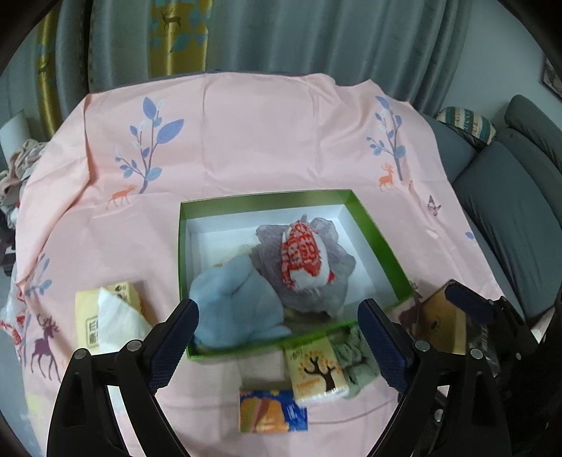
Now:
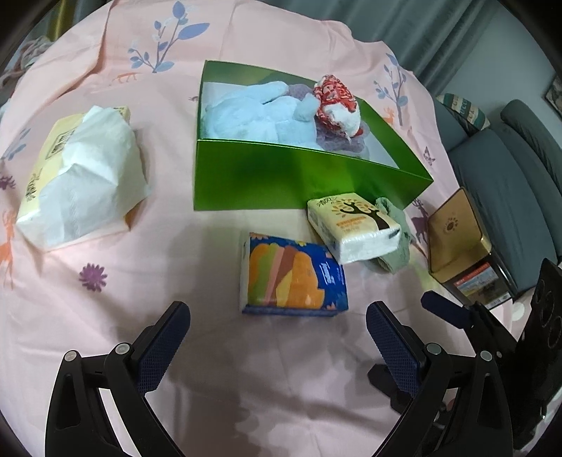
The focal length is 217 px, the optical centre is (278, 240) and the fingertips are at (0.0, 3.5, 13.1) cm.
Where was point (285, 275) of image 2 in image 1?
[262, 418]
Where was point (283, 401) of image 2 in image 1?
out of view
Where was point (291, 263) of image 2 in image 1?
[266, 410]
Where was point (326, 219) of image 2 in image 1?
[292, 377]
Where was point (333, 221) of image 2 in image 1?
[295, 382]
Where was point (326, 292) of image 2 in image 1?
[290, 424]
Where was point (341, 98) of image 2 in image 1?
[305, 264]
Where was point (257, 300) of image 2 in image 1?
[245, 430]
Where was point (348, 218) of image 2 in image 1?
[306, 380]
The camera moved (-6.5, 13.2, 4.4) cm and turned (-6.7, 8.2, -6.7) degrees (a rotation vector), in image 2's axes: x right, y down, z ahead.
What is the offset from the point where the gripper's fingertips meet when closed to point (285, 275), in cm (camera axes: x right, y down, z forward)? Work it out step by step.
Same point in image 1: (262, 418)
Lens distortion: too large to triangulate
Estimated depth ≈ 13.3 cm
Right of the camera = (x − centre x) × depth ÷ focal length = (285 − 278) × 13.3 ÷ 217 = 0.4 cm
Down from the camera = (y − centre y) × depth ÷ focal length = (275 − 240) × 13.3 ÷ 217 = 2.1 cm
Offset = (right, down, depth) − fingertips = (0.4, 2.1, 13.3) − (0.0, 3.5, 13.1) = (0.4, -1.4, 0.2) cm
Between the fingers? maybe
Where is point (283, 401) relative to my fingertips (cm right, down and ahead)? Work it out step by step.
Same point in image 1: out of view, so can't triangulate
Estimated depth ≈ 11.1 cm
Right of the camera ≈ 0.3 cm
Down from the camera ≈ 10.3 cm
Offset = (right, down, depth) − fingertips = (0.3, 10.3, 11.1) − (0.0, 3.5, 13.1) = (0.3, 6.8, -2.0) cm
Between the fingers? no
